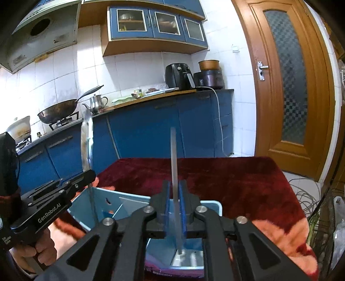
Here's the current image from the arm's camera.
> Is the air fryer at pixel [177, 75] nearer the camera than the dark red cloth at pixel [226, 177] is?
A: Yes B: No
B
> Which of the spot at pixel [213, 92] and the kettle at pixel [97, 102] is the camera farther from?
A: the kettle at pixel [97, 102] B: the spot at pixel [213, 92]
B
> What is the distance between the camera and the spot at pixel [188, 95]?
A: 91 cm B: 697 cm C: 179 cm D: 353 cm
A
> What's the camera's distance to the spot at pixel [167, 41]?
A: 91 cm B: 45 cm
A
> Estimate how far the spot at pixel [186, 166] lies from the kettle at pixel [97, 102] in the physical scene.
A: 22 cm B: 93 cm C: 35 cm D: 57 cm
B
